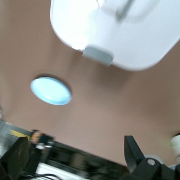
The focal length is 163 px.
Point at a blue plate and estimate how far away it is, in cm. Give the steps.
Location: (50, 90)
Opposite edges: (32, 81), (70, 100)
Size in pixels = sqrt((70 - 32)^2 + (100 - 81)^2) = 42 px
Real size: about 19.2 cm
Depth = focal length * real size / size in pixels = 163 * 19.2 / 42 = 74.5 cm
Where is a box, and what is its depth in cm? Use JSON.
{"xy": [149, 29], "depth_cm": 28.3}
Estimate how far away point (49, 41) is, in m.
0.554
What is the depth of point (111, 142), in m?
1.018
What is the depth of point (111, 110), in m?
0.758
